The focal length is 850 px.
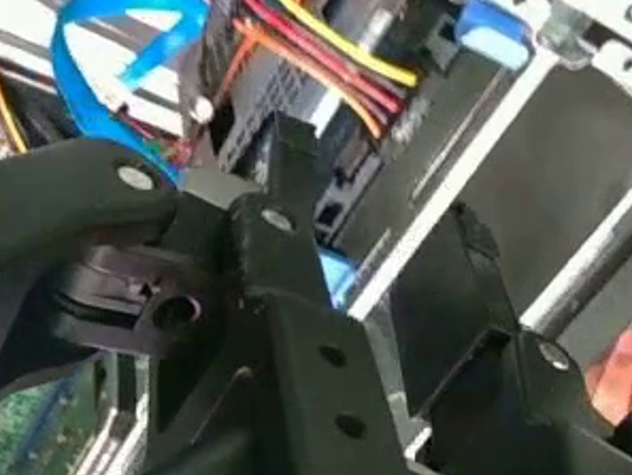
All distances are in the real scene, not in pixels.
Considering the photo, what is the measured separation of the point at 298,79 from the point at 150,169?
12.1cm

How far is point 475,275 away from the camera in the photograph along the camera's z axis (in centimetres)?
14.0

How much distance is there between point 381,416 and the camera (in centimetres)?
8.6

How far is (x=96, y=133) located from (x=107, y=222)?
0.074m

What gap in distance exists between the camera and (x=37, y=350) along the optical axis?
104mm

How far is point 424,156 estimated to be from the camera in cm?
21.6

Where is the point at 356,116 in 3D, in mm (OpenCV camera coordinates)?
(10, -30, 210)

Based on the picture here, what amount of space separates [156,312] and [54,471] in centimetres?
29.8

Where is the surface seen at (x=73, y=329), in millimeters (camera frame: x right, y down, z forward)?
(-31, 12, 106)

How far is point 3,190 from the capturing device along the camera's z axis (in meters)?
0.096

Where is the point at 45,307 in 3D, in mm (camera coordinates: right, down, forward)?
(-34, 9, 105)

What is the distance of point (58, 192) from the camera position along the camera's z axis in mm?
100

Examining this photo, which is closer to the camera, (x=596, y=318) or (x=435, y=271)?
(x=435, y=271)

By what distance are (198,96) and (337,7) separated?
0.240ft

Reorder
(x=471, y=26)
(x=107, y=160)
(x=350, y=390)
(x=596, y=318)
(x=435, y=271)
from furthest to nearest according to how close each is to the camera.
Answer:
(x=596, y=318) > (x=471, y=26) > (x=435, y=271) > (x=107, y=160) > (x=350, y=390)

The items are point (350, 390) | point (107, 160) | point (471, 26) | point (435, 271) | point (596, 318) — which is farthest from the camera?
point (596, 318)

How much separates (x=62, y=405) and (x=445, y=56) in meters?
0.280

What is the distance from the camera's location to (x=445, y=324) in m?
0.140

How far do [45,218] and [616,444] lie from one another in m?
0.085

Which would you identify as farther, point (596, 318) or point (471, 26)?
point (596, 318)

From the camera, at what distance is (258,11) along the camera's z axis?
0.191m

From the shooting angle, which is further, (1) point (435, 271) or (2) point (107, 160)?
(1) point (435, 271)

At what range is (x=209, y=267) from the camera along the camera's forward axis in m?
0.114
